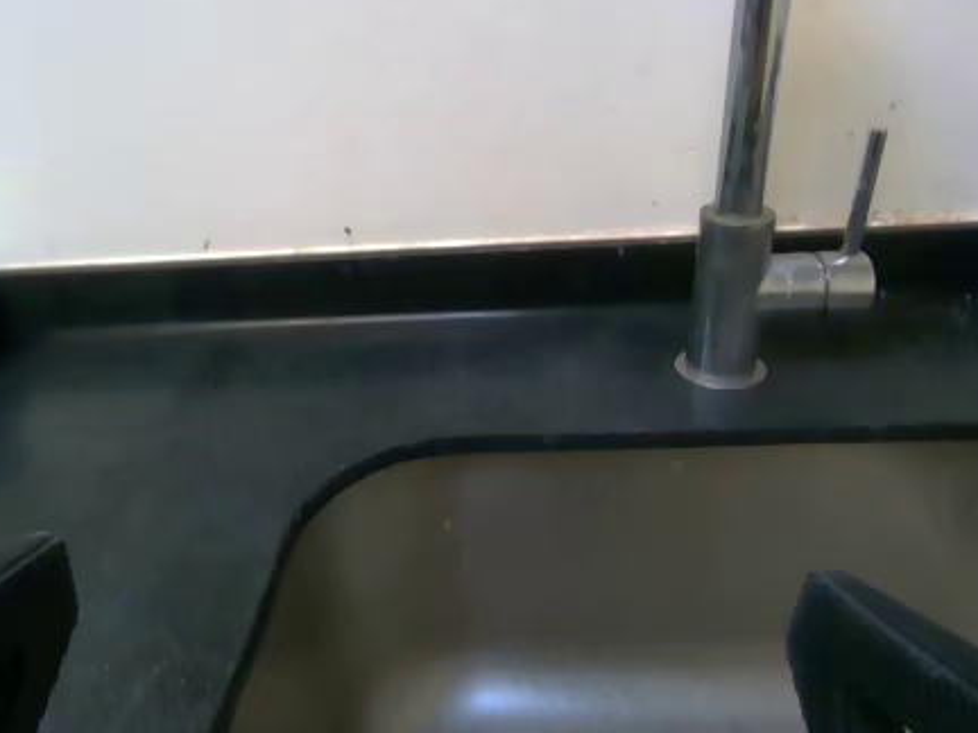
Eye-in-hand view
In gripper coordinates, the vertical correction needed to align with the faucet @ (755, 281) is 0.08 metres down.
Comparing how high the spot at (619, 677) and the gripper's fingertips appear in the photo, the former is lower.
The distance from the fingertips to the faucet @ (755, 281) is 0.34 metres.
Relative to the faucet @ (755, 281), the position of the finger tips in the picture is lower.
